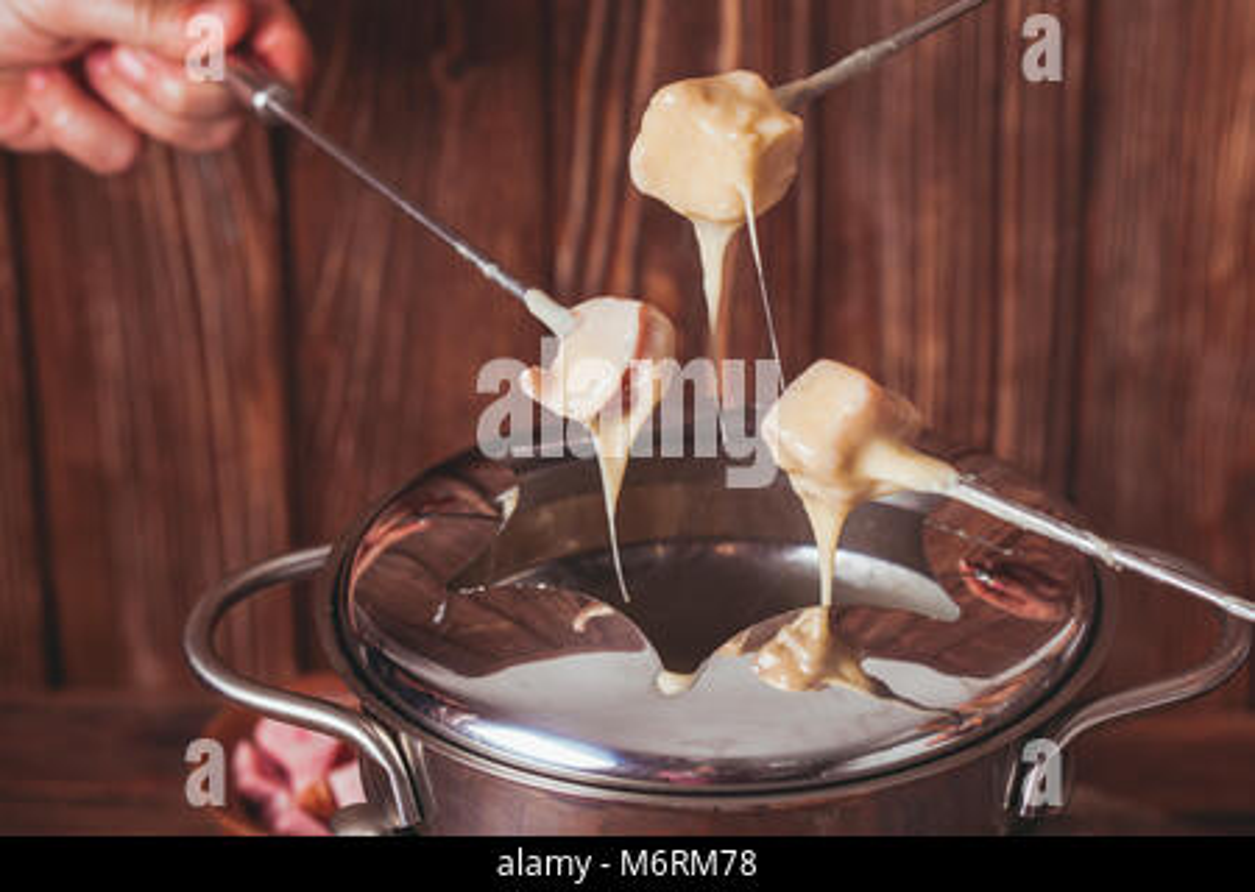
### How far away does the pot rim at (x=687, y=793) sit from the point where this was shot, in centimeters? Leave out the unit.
53.1

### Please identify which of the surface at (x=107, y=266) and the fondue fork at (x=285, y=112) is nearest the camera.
fondue fork at (x=285, y=112)

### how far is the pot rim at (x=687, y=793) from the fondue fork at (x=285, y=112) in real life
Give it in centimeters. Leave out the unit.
22.3

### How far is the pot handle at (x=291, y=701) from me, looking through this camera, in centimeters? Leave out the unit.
56.4

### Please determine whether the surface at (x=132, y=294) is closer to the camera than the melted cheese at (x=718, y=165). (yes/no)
No

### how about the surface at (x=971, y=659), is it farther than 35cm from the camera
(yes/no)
Yes

